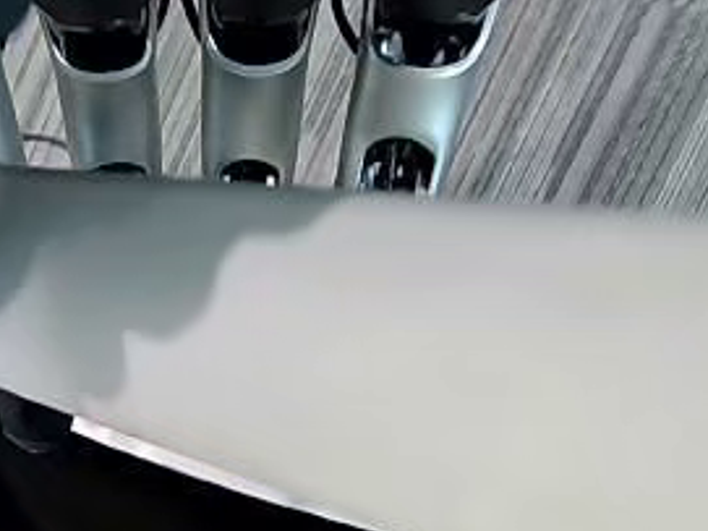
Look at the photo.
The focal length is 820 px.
[request] distance from camera to pixel (113, 302)?
[reply] 3.5 inches
[request] What is the depth value of pixel (236, 221)?
[reply] 3.5 inches
[request] How far away does pixel (37, 187) sit from the point where this was shot?
[reply] 3.6 inches
[request] Depth check: which is nearer the camera, pixel (466, 45) or pixel (427, 286)?
[reply] pixel (427, 286)
[request] Estimate the distance between the camera and pixel (267, 411).
[reply] 3.2 inches
[request] Tell me how far into the scene pixel (416, 153) sits, measured from the camera.
[reply] 5.6 inches
[request] Now find how far pixel (416, 153) is from pixel (267, 411).
[reply] 2.8 inches
[request] Pixel (466, 45) and pixel (37, 187): distance?
[reply] 2.5 inches
